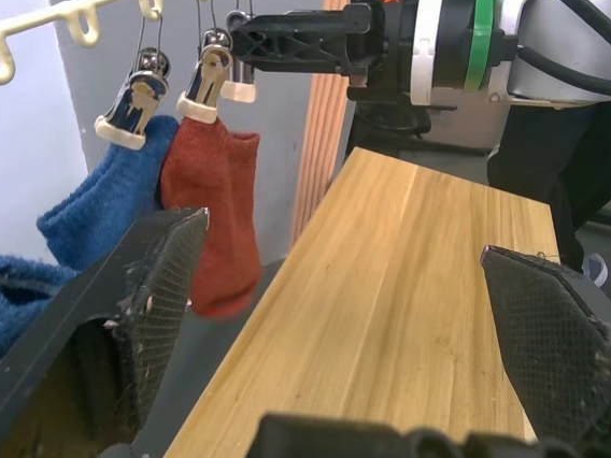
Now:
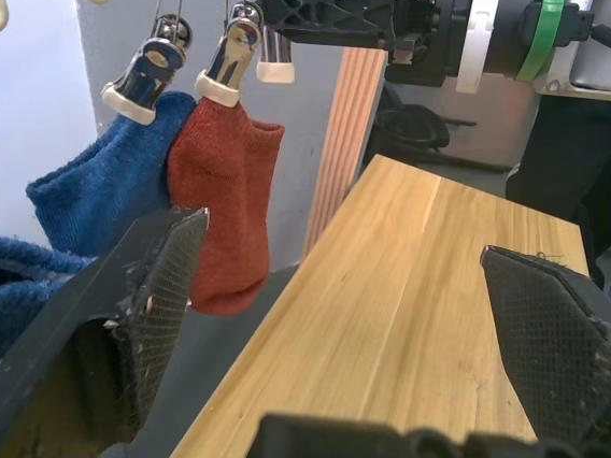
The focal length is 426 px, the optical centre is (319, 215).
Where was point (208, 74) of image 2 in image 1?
[187, 97]
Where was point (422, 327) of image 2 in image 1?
[402, 308]
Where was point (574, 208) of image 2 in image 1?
[552, 185]
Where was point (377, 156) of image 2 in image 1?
[355, 149]
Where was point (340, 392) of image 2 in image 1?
[328, 373]
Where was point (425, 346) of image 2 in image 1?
[405, 326]
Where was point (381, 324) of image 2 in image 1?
[363, 308]
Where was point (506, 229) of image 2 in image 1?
[480, 212]
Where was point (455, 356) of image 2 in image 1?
[433, 333]
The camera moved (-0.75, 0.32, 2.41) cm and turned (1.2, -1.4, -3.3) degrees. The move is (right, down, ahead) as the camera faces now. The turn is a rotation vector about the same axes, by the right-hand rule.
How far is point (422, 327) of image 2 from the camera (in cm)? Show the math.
Same point in image 1: (402, 308)
Lens distortion: small
With the camera's turn undone = (402, 308) rotated by (-1.2, 1.4, 3.3) degrees = (407, 323)
Disparity in x = 407 − 422 = -15 px
Pixels from centre = 407 − 319 = 88 px
Depth = (focal length × move right − pixels from centre × move ahead) ÷ disparity = (426 × (-0.75) − 88 × 2.41) ÷ (-15) = (-319.5 − 212.08) ÷ (-15) = -531.58 ÷ (-15) = 35.4 cm
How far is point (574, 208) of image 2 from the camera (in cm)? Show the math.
Same point in image 1: (552, 185)
Lens distortion: small
With the camera's turn undone = (552, 185) rotated by (-1.2, 1.4, 3.3) degrees = (567, 208)
Disparity in x = 567 − 574 = -7 px, too small to triangulate
Depth by eye ≈ 83.6 cm
